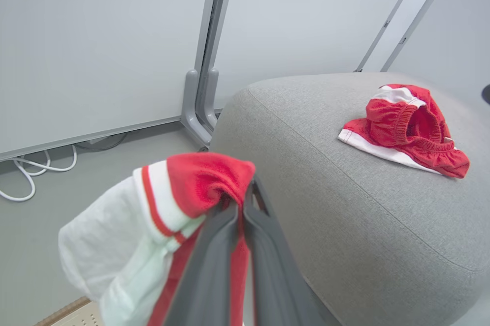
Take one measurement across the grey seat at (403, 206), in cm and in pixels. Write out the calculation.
Actual span ≈ 52.8 cm
Edge pixels: (310, 76), (473, 303)
Span in the image = sqrt((473 - 310)^2 + (303 - 76)^2) = 279 px
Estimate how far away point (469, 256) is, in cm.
31.3
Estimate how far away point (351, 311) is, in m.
0.392
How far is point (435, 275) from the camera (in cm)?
30.6
